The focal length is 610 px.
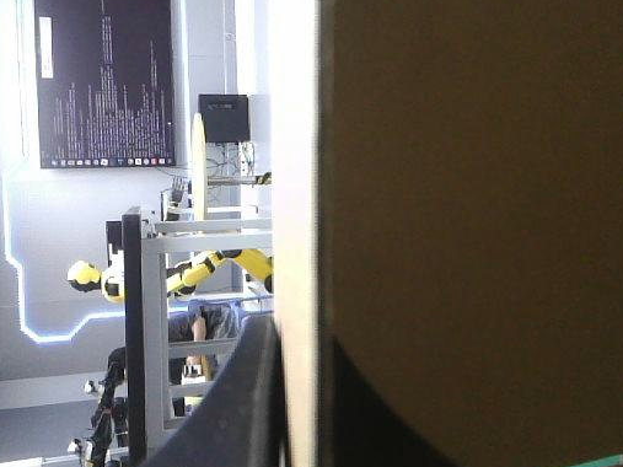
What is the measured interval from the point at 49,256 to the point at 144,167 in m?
0.942

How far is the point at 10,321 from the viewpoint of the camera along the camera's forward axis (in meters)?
4.413

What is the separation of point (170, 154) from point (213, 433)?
448.8 cm

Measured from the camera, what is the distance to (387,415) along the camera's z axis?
0.082 m

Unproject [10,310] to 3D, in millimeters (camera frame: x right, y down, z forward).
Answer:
(-2197, 561, 4402)

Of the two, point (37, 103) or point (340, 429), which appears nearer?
point (340, 429)

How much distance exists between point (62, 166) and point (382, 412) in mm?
4609

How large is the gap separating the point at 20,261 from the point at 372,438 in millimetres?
4782

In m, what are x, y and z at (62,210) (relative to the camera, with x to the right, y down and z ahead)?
(-1.817, -0.166, 4.358)

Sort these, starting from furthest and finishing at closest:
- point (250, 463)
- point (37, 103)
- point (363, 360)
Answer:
point (37, 103) → point (363, 360) → point (250, 463)

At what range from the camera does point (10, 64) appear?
163.99 inches

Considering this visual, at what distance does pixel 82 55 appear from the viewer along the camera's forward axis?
13.722 feet

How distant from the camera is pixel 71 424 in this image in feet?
13.819

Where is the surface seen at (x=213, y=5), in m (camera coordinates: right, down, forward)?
(-0.715, -1.663, 4.327)

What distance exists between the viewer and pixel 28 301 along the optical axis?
441.4 cm

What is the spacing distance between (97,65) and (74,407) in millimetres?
2459

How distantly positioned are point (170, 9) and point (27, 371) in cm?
285.7

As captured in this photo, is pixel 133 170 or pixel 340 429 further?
pixel 133 170

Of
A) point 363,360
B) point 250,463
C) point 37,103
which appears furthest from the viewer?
point 37,103

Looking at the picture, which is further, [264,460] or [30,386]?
[30,386]

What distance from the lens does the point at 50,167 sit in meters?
4.296

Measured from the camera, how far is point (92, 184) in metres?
4.368

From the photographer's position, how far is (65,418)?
14.074ft
